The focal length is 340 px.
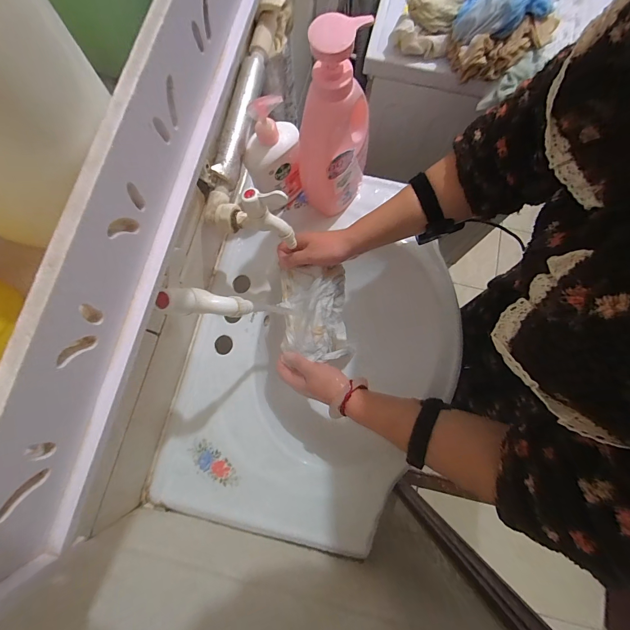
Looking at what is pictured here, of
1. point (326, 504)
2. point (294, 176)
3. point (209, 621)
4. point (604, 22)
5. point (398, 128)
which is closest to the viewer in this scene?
point (604, 22)

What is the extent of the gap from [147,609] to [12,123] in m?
0.389

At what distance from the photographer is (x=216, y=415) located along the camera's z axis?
21.18 inches

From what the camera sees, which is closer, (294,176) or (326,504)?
(326,504)

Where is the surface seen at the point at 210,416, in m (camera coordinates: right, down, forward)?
(-0.166, 0.161, 0.536)

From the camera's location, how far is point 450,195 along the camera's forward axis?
43.1cm

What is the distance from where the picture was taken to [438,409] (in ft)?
1.382

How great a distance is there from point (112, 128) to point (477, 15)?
2.025ft

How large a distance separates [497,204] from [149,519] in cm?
63.4

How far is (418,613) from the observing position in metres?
0.407

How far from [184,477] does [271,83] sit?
25.21 inches

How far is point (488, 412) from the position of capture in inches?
27.72

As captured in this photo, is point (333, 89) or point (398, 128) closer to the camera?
point (333, 89)

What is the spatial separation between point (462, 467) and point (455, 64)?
0.610 m

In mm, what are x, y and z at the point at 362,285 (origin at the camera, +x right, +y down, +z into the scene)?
(93, -58, 664)

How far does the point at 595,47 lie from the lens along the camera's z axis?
0.215 m

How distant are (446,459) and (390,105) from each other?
2.057ft

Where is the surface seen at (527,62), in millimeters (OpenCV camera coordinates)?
(341, -406, 541)

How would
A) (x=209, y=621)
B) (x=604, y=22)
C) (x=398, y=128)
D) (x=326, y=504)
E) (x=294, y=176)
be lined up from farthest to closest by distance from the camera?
(x=398, y=128) → (x=294, y=176) → (x=326, y=504) → (x=209, y=621) → (x=604, y=22)

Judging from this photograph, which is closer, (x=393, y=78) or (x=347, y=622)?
(x=347, y=622)

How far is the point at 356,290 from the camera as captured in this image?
0.667 m

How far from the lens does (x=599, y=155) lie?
217mm

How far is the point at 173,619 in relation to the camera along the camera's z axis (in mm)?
301
